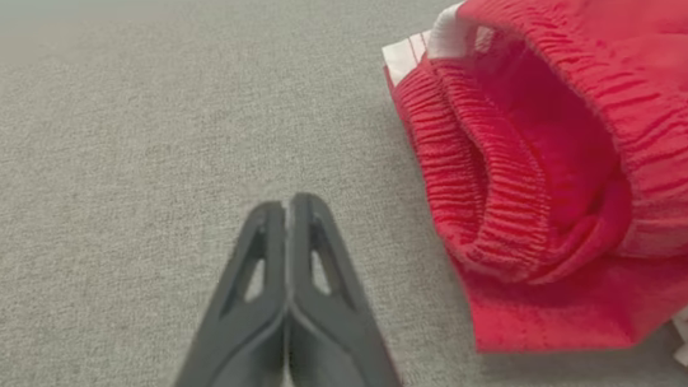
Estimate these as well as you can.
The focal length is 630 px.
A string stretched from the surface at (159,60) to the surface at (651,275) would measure 26.1 centimetres.
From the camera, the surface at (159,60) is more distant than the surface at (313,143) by 7.5 centimetres.
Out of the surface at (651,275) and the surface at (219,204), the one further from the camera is the surface at (219,204).
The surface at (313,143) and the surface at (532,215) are 11.0 centimetres apart.
